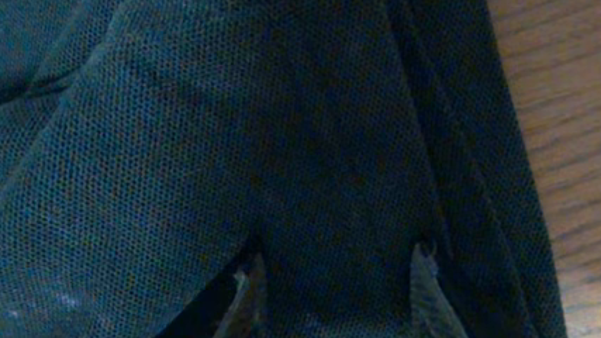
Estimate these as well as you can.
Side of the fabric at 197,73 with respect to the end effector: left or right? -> Left
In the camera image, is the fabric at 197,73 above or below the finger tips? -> Above
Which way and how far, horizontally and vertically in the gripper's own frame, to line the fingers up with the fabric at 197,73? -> Left 1.1 inches; up 1.6 inches
